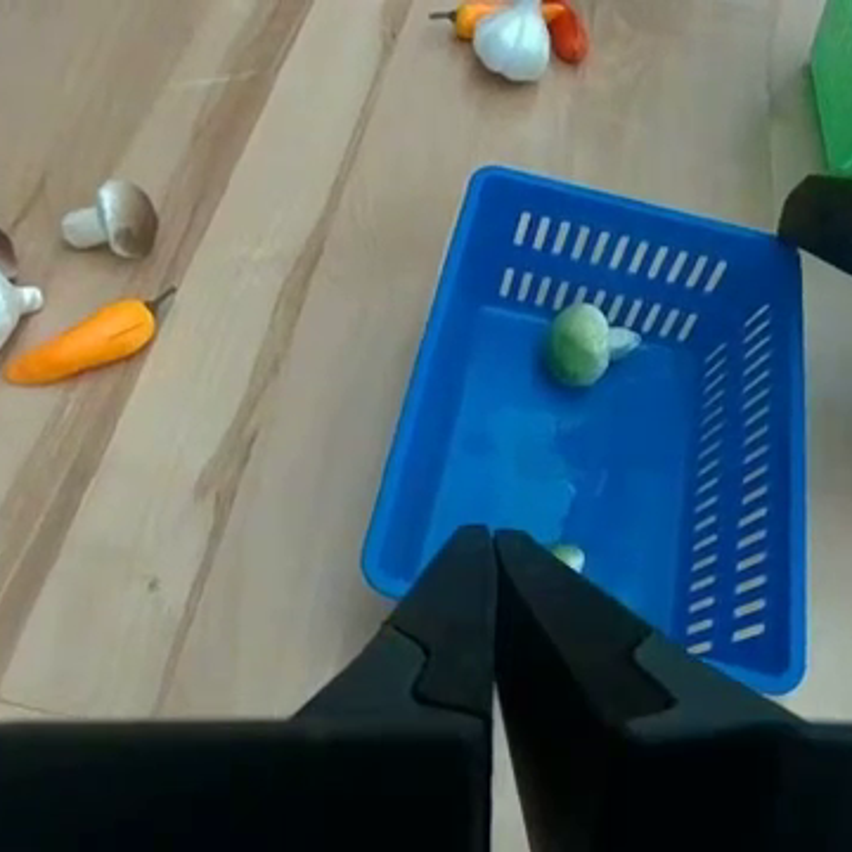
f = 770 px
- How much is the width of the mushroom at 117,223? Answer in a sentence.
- The estimated width of the mushroom at 117,223 is 3.0 centimetres.
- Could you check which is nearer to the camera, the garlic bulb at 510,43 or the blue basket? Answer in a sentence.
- Between the blue basket and the garlic bulb at 510,43, the nearer to the camera turns out to be the blue basket.
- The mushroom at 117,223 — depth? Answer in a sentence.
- Measured from the camera, the mushroom at 117,223 is 27.9 centimetres away.
